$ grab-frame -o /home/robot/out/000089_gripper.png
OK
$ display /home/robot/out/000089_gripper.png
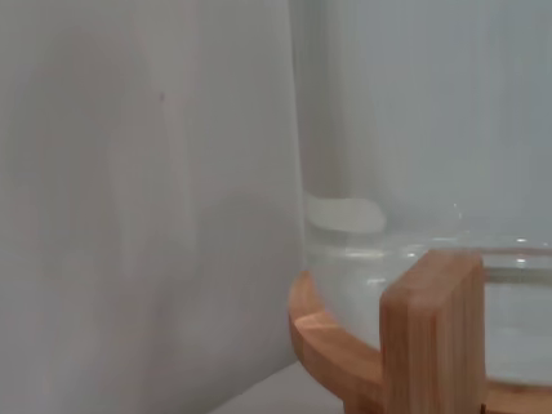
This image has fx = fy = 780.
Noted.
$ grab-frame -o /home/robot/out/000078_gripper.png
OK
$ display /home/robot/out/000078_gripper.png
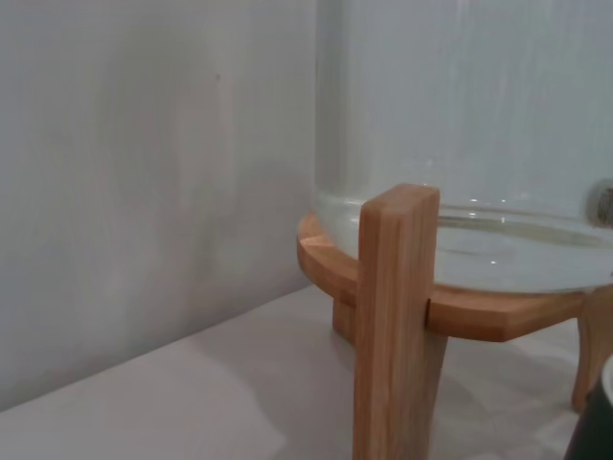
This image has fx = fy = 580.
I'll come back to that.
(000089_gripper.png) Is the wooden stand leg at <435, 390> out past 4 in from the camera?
yes

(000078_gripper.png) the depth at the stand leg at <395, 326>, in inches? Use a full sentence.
In camera coordinates, the stand leg at <395, 326> has a depth of 7.4 in.

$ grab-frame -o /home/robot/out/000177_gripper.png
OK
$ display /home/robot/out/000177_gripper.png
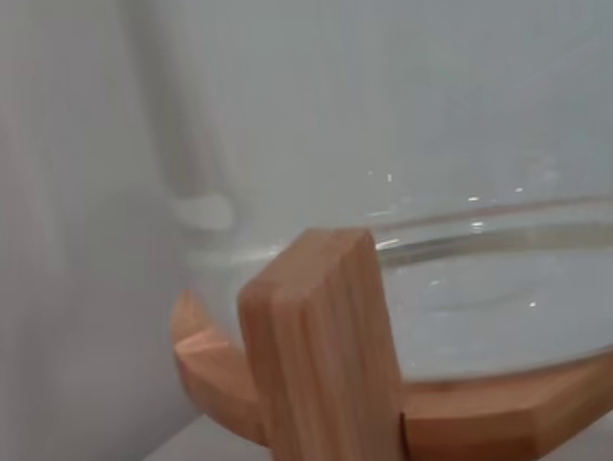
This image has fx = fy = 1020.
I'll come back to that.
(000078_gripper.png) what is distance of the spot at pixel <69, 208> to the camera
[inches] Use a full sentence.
The distance between the lens and the spot at pixel <69, 208> is 12.7 in.

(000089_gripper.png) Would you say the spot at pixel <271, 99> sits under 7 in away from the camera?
no

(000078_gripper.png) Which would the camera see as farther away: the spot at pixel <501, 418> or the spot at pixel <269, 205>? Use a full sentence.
Of the pair the spot at pixel <501, 418> and the spot at pixel <269, 205>, the one farther out is the spot at pixel <269, 205>.

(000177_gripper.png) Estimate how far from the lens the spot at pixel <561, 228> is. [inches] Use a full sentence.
The depth of the spot at pixel <561, 228> is 9.5 in.

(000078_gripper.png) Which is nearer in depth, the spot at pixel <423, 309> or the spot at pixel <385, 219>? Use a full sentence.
The spot at pixel <423, 309> and the spot at pixel <385, 219> differ in depth, and the closer of them is the spot at pixel <385, 219>.

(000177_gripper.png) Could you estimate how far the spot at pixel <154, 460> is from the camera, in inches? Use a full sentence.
Along the camera's viewing axis, the spot at pixel <154, 460> is 16.2 in out.

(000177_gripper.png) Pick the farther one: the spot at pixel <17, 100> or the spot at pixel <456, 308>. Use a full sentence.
Of the spot at pixel <17, 100> and the spot at pixel <456, 308>, the one sitting further away is the spot at pixel <17, 100>.

